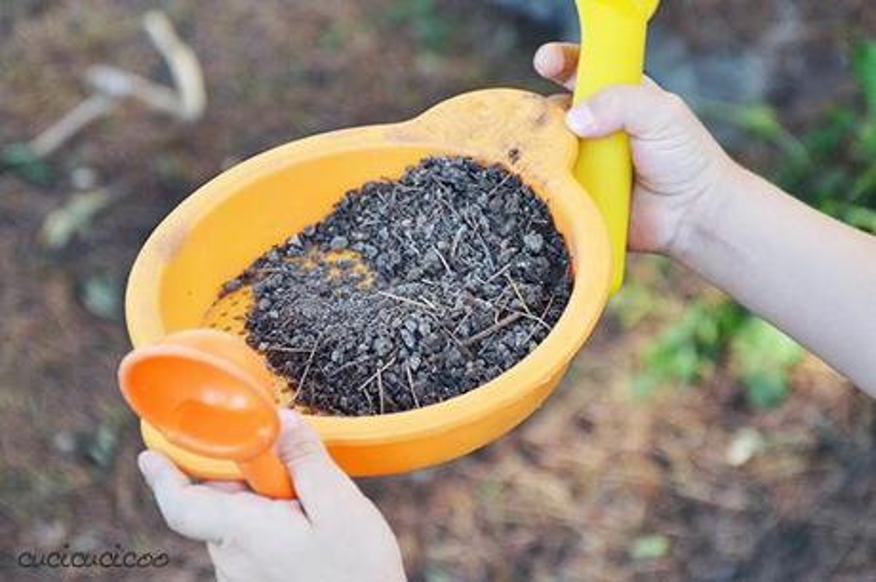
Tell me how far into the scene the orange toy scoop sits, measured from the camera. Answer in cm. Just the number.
68.8
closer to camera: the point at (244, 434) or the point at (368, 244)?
point at (244, 434)
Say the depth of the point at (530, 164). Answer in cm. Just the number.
81.6
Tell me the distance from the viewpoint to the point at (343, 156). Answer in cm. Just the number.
82.9
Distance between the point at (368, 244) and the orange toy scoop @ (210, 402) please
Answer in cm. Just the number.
14.9
